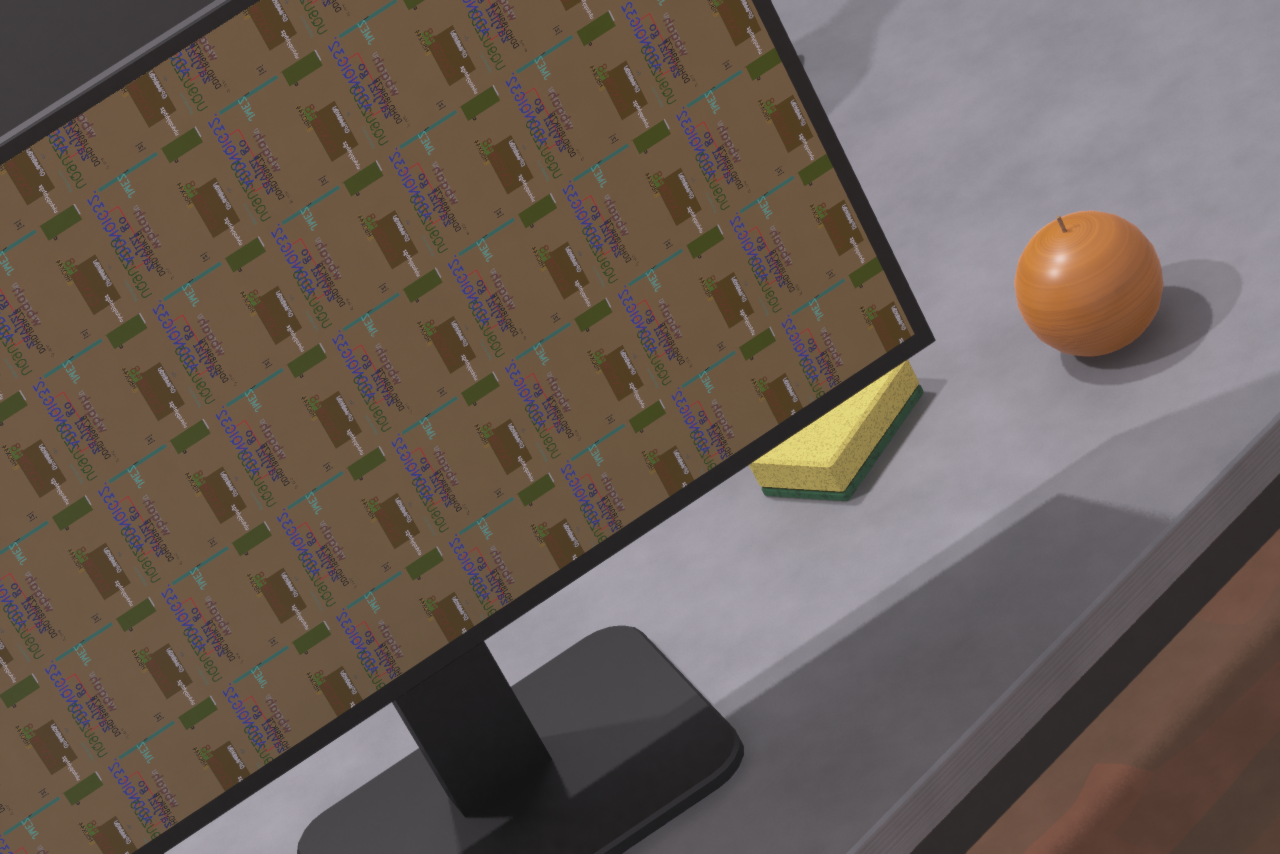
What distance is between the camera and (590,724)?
2.548 metres

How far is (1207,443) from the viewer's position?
253.2 cm

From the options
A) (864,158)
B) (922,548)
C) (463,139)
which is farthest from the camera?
(864,158)

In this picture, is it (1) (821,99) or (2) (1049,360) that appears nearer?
(2) (1049,360)

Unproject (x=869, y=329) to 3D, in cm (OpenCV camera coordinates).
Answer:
(11.9, -5.0, 250.1)

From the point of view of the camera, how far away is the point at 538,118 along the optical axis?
2.374 metres

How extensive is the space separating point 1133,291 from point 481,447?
38.6 cm

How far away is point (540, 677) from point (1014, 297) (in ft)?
1.157

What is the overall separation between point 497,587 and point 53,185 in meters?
0.340

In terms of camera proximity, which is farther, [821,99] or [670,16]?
[821,99]

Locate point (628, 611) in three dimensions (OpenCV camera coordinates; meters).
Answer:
(-0.006, 0.100, 2.631)

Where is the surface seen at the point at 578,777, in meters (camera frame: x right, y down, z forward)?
(-0.032, 0.182, 2.517)

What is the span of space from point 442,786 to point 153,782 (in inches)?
7.07

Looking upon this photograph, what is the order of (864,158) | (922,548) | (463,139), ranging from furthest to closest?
1. (864,158)
2. (922,548)
3. (463,139)

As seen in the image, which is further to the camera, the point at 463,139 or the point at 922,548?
the point at 922,548

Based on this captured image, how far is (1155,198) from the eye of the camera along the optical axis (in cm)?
272.8

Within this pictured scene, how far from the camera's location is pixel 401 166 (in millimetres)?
2353

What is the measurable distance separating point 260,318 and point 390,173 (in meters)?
0.095

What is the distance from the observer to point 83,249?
2.302 metres

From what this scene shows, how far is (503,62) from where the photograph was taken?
235.4 centimetres

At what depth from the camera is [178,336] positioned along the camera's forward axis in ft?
7.678

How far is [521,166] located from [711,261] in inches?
4.86

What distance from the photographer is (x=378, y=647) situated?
8.057 feet
